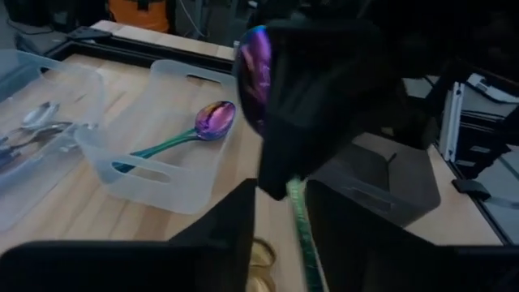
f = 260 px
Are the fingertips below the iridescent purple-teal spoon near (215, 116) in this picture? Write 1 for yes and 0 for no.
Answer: 1
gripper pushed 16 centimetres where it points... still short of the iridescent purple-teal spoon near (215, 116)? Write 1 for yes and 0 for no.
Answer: 1
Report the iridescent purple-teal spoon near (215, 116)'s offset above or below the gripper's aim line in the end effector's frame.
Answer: Down: 2.9 centimetres
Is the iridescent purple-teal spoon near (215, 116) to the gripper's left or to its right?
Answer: Left
